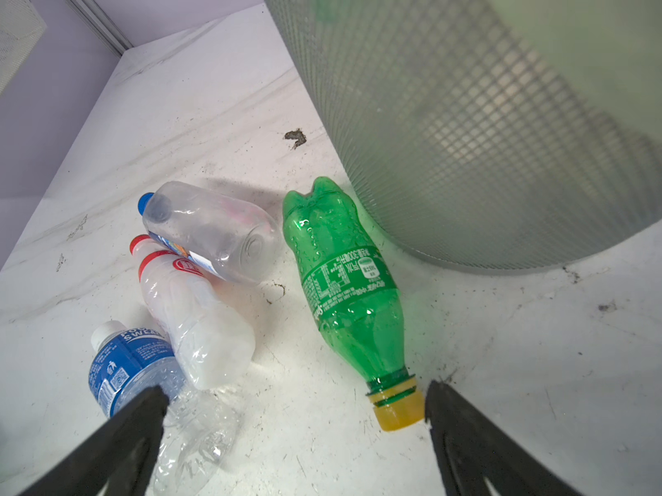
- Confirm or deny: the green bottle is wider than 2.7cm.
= Yes
